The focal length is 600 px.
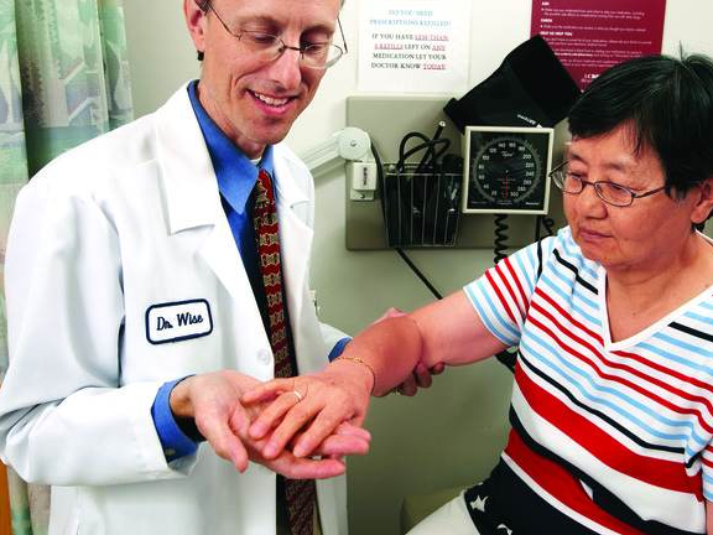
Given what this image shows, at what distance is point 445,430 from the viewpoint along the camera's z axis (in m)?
1.69

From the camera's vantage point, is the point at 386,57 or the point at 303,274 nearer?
the point at 303,274

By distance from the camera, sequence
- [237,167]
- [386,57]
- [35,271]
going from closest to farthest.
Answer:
[35,271]
[237,167]
[386,57]

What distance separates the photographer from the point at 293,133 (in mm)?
1445

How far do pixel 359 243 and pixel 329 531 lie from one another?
0.66 metres

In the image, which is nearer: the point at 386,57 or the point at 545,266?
the point at 545,266

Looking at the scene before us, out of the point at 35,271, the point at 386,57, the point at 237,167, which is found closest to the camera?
the point at 35,271

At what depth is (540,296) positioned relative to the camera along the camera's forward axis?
3.54 feet

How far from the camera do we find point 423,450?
1.69 metres

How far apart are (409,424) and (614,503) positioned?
80 cm

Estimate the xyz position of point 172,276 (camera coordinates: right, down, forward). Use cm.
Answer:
(-27, 1, 89)

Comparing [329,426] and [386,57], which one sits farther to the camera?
[386,57]

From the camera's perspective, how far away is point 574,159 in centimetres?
91

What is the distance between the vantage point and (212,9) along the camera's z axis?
0.88 meters

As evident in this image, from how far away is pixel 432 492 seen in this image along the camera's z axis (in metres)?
1.68

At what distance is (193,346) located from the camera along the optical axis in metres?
0.91

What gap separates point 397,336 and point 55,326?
22.3 inches

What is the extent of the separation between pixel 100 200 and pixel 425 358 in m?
0.65

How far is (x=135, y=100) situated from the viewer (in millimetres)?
1414

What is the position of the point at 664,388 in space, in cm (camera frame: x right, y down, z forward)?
(45, 17, 87)

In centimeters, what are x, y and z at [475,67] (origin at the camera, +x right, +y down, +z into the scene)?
(29, -49, 144)

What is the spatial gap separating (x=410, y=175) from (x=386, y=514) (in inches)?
37.9

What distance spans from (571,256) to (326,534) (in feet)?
2.20
